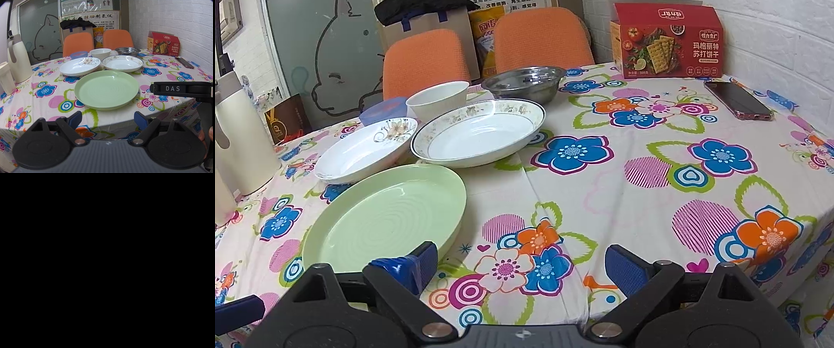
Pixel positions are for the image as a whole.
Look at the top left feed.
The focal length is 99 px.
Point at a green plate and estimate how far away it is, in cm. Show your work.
Position in the image: (106, 89)
Edge pixels: (74, 92), (138, 88)
Span in the image = sqrt((138 - 74)^2 + (92 - 88)^2) = 64 px
Real span ≈ 17.4 cm
Distance from the camera = focal length * real span / span in the image = 99 * 17.4 / 64 = 26.9 cm
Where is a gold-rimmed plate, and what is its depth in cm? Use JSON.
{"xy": [122, 64], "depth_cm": 44.9}
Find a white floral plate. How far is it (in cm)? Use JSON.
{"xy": [79, 66], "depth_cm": 44.0}
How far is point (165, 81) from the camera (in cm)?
31.5
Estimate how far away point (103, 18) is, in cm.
122.8
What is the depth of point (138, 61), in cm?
41.6
